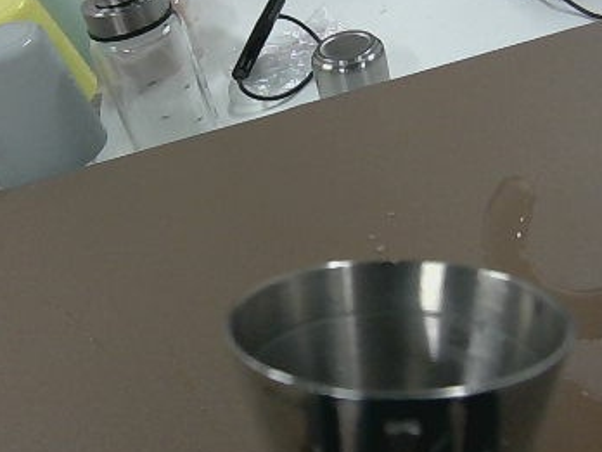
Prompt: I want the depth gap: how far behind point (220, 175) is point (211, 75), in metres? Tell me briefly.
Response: Just about 0.305 meters.

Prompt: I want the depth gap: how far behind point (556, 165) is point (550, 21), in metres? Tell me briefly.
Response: Just about 0.298 meters.

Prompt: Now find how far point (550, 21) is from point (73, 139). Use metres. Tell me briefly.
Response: I get 0.407 meters.

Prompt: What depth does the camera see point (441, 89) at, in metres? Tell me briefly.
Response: 0.431 meters or so.

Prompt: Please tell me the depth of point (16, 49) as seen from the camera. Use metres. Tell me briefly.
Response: About 0.458 meters.

